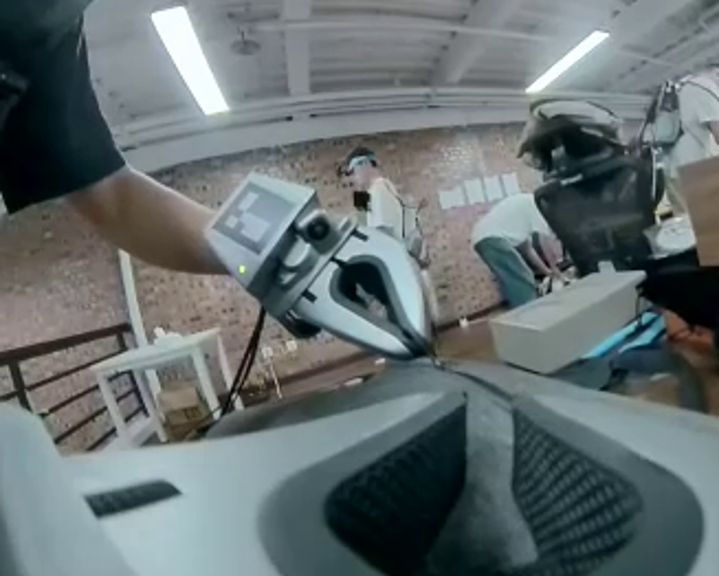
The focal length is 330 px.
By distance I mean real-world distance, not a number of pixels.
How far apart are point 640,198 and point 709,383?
888 mm

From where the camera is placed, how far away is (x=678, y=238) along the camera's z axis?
1.180ft

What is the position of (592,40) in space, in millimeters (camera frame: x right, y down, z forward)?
(1763, -2041, 1758)

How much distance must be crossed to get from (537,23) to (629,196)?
2895mm

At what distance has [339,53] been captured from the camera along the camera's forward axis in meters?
2.733

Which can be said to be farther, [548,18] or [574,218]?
[548,18]

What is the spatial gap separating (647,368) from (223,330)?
3.480 m

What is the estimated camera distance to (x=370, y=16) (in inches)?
89.32

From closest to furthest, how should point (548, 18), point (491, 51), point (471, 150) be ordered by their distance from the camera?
point (548, 18)
point (491, 51)
point (471, 150)

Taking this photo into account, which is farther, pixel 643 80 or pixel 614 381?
pixel 643 80

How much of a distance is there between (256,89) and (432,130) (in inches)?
76.33

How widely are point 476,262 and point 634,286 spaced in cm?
336.1

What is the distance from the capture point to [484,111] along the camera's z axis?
3.493 m

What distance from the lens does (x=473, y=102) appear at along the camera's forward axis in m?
3.346

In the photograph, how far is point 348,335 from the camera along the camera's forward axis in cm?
24.4

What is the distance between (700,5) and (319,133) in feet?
14.683

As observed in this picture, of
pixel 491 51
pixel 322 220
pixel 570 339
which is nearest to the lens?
pixel 322 220

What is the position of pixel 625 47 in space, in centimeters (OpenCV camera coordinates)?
(290.2, -282.6, 233.8)

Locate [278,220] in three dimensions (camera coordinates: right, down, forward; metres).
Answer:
(-0.064, -0.050, 0.267)

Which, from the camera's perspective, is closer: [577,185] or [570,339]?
[570,339]

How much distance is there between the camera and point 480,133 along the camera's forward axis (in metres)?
3.559

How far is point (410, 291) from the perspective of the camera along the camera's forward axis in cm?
23.9

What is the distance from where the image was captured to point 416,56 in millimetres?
2880
